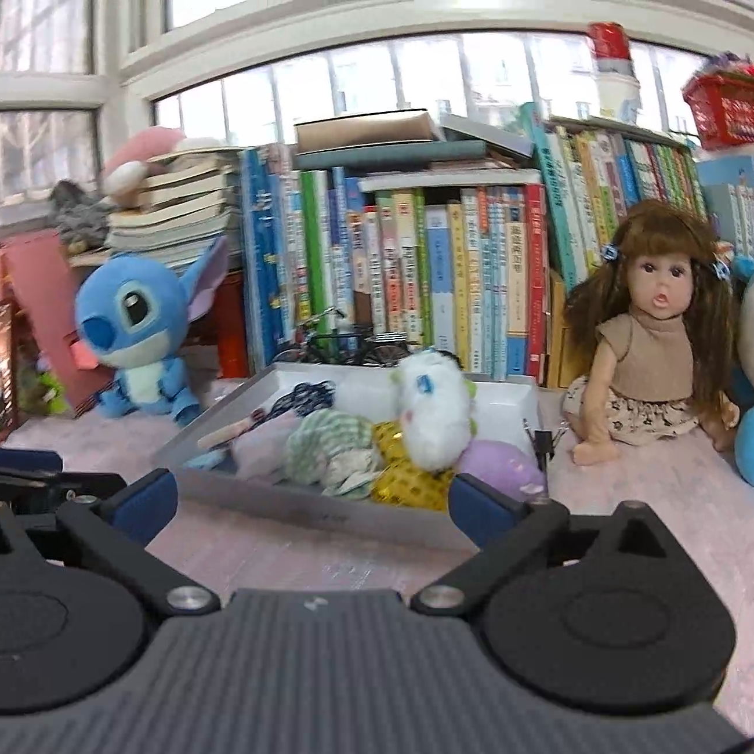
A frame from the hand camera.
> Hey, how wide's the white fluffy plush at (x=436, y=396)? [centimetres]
Best guess: 4.5 cm.
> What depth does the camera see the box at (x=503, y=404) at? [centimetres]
41.3 cm, roughly.
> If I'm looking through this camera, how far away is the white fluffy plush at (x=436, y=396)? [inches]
Maybe 10.2 in.
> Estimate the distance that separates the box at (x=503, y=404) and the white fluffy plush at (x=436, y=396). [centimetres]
roughly 19.5 cm
